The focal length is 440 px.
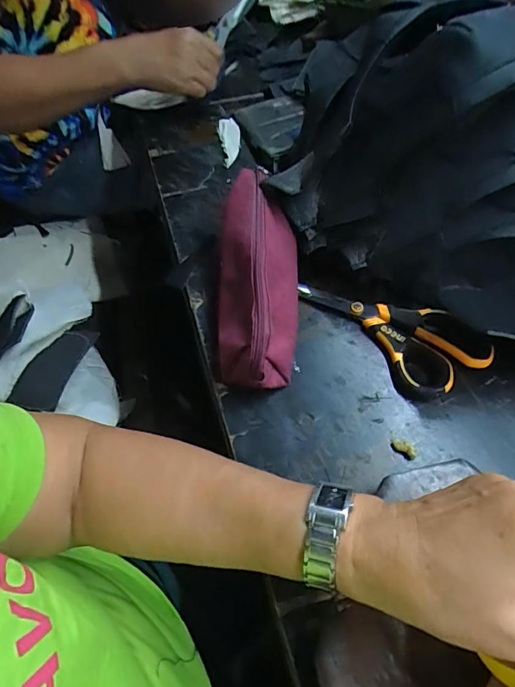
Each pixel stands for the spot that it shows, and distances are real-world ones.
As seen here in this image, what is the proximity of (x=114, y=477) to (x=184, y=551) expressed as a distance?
63 millimetres

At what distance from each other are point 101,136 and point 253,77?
0.328m

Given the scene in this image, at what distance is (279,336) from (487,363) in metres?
0.177

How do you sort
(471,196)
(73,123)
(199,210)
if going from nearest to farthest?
(471,196) < (199,210) < (73,123)

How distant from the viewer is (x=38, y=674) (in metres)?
0.198

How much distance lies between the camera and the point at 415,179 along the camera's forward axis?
36.5 cm

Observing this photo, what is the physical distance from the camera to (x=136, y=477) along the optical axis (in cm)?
27.3

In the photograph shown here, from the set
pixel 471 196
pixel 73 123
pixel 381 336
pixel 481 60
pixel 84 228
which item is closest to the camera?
pixel 481 60

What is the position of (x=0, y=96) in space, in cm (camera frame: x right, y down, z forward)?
(-32.3, -31.0, 55.9)

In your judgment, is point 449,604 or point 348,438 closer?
point 449,604

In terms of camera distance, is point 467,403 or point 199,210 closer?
point 467,403

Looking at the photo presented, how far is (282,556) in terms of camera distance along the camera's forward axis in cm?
24.2

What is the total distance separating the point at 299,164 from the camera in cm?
44.1

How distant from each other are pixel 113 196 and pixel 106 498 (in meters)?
0.651

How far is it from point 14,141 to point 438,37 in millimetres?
701

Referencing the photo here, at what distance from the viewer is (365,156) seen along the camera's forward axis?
1.256ft

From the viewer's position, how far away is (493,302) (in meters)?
0.392

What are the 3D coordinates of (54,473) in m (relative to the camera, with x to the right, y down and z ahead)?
(-0.129, 0.082, 0.282)

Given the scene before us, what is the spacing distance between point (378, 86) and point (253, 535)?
0.358 meters

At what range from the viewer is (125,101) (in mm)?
660

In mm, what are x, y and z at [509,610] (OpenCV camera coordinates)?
(108, 114, 190)

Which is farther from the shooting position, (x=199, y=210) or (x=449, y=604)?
(x=199, y=210)

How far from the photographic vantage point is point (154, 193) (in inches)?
29.42
